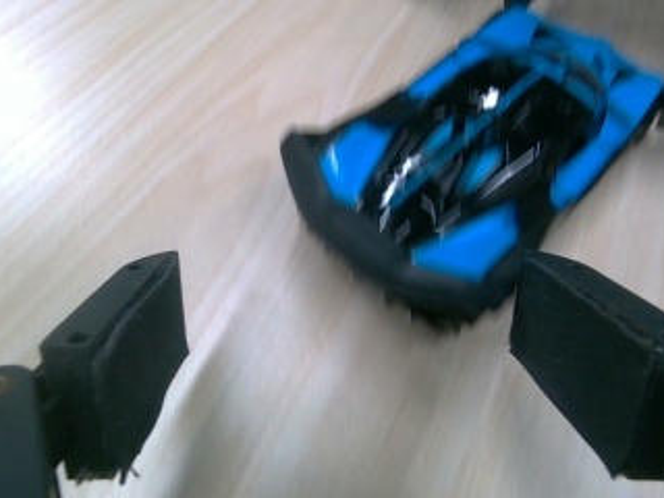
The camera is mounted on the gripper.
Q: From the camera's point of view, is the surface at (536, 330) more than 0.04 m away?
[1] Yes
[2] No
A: [1] Yes
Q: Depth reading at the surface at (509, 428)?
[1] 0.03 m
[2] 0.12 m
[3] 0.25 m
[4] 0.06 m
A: [2] 0.12 m
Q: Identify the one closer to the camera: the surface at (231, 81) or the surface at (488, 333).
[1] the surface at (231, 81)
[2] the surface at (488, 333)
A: [2] the surface at (488, 333)
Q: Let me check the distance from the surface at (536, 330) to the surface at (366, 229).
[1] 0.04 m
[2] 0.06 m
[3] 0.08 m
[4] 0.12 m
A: [1] 0.04 m
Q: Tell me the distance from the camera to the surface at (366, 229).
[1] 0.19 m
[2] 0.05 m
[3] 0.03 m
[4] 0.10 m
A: [4] 0.10 m
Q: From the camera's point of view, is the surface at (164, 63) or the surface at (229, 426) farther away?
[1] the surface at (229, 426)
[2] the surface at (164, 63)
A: [2] the surface at (164, 63)
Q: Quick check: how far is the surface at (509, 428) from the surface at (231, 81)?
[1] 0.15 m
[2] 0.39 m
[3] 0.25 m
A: [1] 0.15 m
